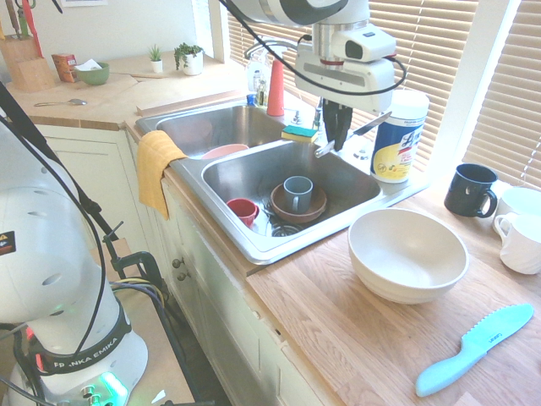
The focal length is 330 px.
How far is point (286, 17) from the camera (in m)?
0.433
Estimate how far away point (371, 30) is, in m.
0.500
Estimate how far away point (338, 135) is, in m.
0.617
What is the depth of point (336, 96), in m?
0.569
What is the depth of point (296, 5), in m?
0.415
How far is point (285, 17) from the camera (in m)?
0.435
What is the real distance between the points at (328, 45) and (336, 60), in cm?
3.1
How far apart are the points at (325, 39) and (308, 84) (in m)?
0.115
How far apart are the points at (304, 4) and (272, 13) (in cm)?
5.1
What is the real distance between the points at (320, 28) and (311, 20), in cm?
7.1
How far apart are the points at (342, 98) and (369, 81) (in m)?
0.070
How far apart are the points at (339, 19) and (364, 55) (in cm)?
6.6
